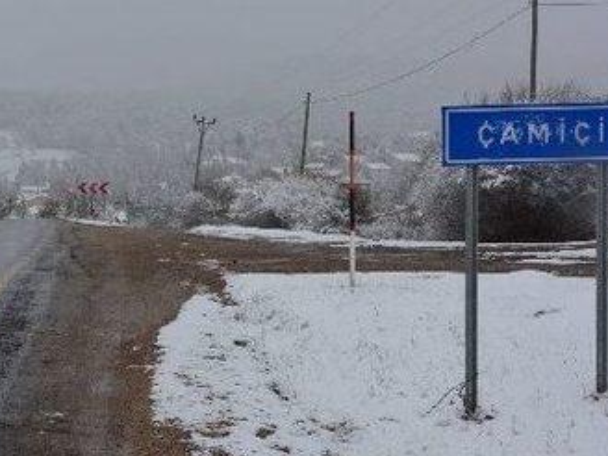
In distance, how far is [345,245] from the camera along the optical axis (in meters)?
26.6

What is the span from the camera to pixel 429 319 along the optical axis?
37.3 ft

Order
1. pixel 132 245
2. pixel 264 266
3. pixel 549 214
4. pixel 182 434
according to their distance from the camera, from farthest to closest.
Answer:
pixel 549 214, pixel 132 245, pixel 264 266, pixel 182 434

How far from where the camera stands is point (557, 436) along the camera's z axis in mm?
7084

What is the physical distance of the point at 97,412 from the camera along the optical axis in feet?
24.9

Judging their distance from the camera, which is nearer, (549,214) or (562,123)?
(562,123)

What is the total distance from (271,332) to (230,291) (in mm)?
3491

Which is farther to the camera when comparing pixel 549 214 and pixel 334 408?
pixel 549 214

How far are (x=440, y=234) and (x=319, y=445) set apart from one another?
29.1m

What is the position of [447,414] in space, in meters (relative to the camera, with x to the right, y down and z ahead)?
(1.08, 1.41, 7.80)

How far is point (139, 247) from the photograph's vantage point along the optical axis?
24205 mm

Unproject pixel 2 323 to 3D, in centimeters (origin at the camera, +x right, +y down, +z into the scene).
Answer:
(-345, 110, 1126)

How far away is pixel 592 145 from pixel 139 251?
635 inches

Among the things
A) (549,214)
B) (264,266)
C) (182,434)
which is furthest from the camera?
(549,214)

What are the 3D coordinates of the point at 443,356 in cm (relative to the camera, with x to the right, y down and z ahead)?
(128, 120, 954)

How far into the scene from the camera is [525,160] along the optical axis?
7814 mm

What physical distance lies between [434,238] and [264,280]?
68.7 feet

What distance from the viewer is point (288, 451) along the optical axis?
274 inches

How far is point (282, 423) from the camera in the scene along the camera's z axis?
7.61 metres

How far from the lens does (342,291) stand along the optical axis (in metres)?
13.9

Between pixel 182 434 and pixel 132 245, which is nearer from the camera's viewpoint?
pixel 182 434

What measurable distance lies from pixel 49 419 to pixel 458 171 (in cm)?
2682

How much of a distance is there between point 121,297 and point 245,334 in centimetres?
357
